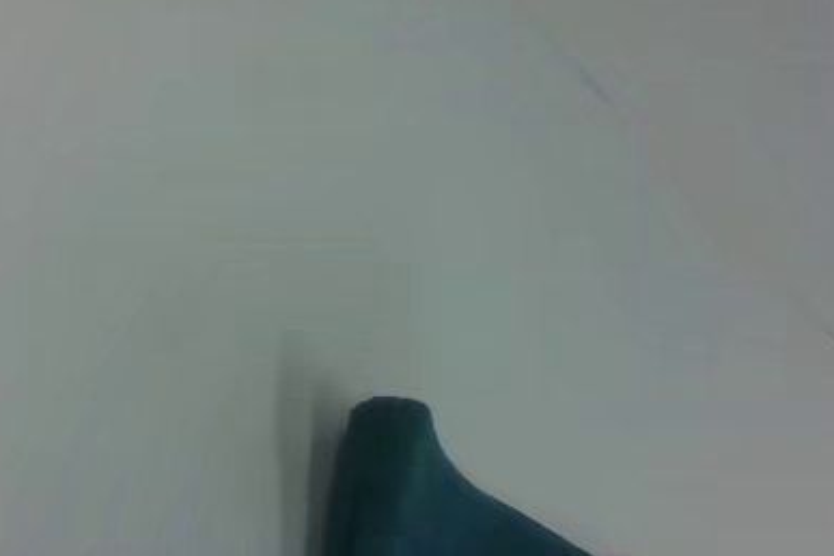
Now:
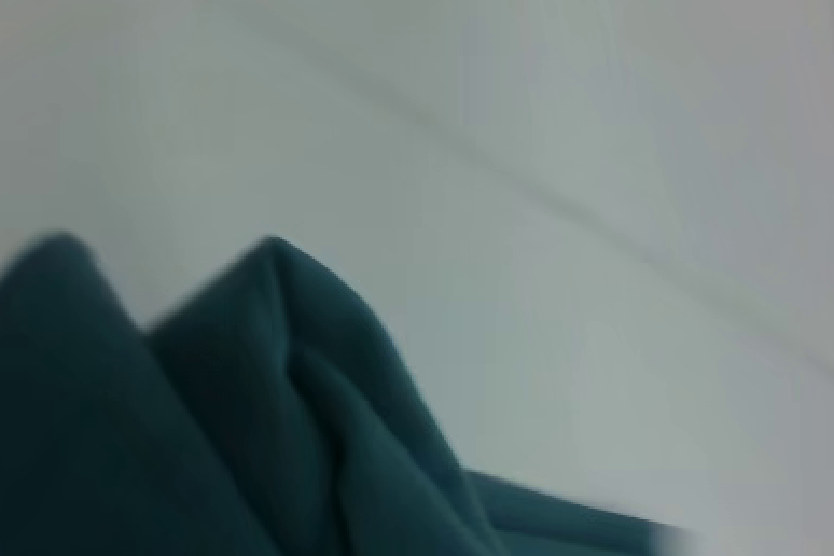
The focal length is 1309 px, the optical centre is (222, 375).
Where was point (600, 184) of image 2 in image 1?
out of view
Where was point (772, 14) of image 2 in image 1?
out of view
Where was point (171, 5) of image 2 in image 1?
[662, 195]
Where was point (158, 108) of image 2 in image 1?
[653, 286]
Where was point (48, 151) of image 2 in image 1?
[567, 296]
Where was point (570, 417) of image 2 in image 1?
out of view
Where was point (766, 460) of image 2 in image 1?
out of view
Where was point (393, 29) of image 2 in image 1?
out of view
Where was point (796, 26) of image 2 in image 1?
out of view
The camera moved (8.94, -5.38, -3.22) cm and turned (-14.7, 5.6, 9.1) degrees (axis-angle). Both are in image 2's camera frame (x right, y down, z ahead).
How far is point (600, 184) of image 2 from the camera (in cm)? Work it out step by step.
Match in image 1: out of view, so can't triangulate
Depth ~ 57.8 cm
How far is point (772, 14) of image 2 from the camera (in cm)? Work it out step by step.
Match in image 1: out of view, so can't triangulate
Depth ~ 80.2 cm
